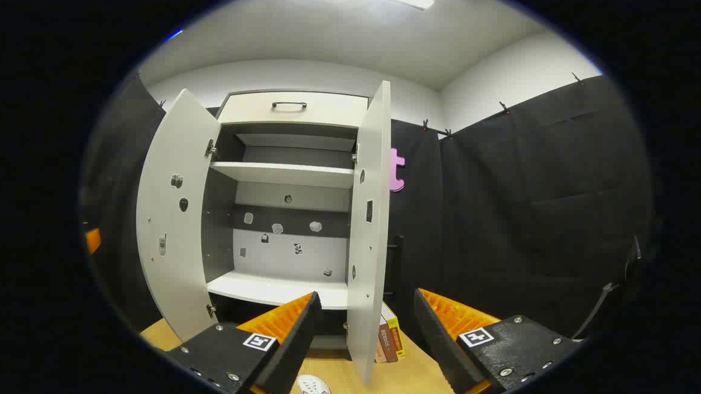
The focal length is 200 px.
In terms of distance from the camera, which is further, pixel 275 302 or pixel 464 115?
pixel 464 115

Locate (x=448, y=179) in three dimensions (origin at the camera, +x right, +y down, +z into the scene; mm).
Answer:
(596, -127, 1045)

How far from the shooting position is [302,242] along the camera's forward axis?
78.8 centimetres

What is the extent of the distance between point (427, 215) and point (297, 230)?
2.193 feet

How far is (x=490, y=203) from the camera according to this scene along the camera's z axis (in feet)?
2.50

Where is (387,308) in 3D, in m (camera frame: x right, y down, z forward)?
(0.127, 0.458, 0.568)

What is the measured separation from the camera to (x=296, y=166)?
571 mm

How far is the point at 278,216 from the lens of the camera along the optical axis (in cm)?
78.7

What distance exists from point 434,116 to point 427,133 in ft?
1.91

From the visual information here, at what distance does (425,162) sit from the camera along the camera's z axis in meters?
1.01

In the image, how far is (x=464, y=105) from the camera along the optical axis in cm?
115.6

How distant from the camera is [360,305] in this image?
336 mm

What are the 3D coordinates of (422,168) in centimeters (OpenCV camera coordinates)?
(40.4, -18.4, 100.3)

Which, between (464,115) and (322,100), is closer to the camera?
(322,100)

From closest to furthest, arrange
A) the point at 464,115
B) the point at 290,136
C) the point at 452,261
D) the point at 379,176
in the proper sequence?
1. the point at 379,176
2. the point at 290,136
3. the point at 452,261
4. the point at 464,115

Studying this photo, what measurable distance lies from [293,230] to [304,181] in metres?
0.24

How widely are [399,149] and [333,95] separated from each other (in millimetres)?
555

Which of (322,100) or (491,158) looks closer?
(322,100)

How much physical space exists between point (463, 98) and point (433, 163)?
34.62 inches

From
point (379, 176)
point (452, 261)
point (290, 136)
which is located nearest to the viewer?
point (379, 176)

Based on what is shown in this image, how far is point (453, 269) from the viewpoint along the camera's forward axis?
87.0 centimetres

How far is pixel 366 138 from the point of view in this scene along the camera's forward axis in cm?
44.6

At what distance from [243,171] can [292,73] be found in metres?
1.53
